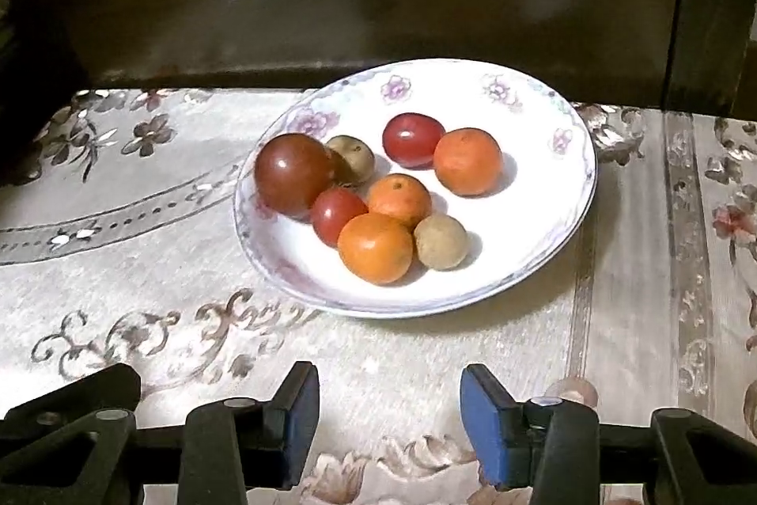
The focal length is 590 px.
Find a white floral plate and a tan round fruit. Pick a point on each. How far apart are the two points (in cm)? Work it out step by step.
White floral plate: pixel (516, 225), depth ≈ 27.7 cm
Tan round fruit: pixel (442, 243), depth ≈ 25.9 cm
Difference in the image plane ≈ 3.9 cm
Depth difference = 27.7 - 25.9 = 1.8 cm
Distance = √(difference in the image plane² + depth difference²) = √(3.9² + 1.8²) = 4.3 cm
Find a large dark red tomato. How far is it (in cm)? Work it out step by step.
Location: (293, 165)
Edges: (263, 203), (319, 142)
Apparent size = √((319 - 263)² + (203 - 142)²) = 83 px
True size ≈ 4.1 cm
Depth = focal length · true size / apparent size = 590 · 4.1 / 83 = 29.1 cm
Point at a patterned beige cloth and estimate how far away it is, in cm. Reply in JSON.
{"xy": [702, 290], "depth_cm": 24.4}
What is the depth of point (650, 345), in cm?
23.1
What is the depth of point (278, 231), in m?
0.29
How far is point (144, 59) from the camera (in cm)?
41.4
